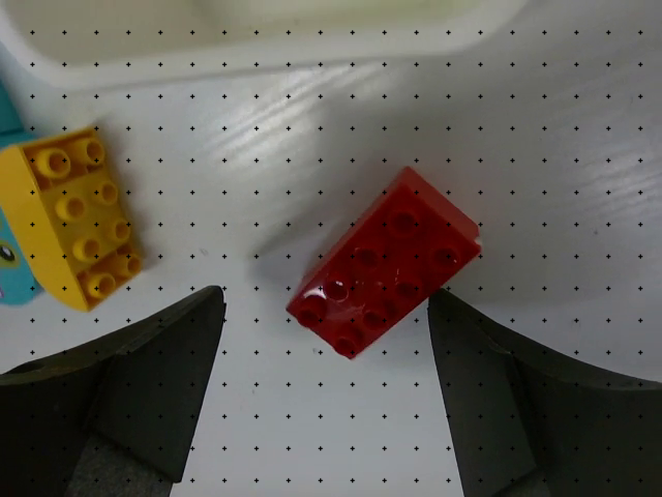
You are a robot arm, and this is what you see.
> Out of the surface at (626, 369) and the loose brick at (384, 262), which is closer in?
loose brick at (384, 262)
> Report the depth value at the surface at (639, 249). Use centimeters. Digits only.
12.5
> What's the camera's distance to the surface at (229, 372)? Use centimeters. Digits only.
19.4
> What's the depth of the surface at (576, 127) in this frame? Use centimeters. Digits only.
11.4
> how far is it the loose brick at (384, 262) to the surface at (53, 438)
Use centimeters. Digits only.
8.7
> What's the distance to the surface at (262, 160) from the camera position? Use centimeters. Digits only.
14.2
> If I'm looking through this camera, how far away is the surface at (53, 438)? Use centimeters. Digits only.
6.3
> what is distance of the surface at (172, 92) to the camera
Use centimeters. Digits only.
13.8
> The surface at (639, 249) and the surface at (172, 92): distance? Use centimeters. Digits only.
16.0
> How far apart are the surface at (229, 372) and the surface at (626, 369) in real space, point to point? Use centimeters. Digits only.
16.5
